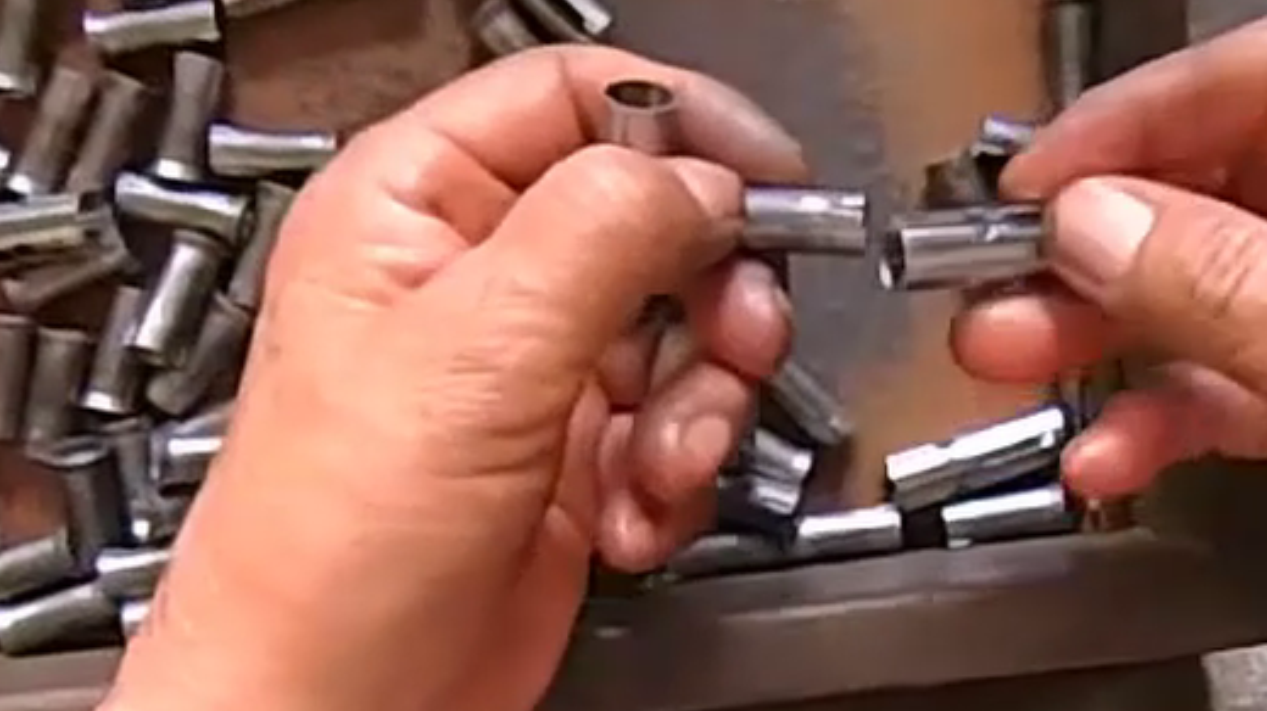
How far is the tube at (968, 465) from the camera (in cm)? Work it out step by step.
Edge pixels: (887, 490), (1073, 432)
Physical span ≈ 4.0 cm
Span in pixels = √((1073 - 887)² + (490 - 432)²) = 195 px
Focal length ≈ 1640 px
Distance = focal length × physical span / span in pixels = 1640 × 4.0 / 195 = 33.6 cm
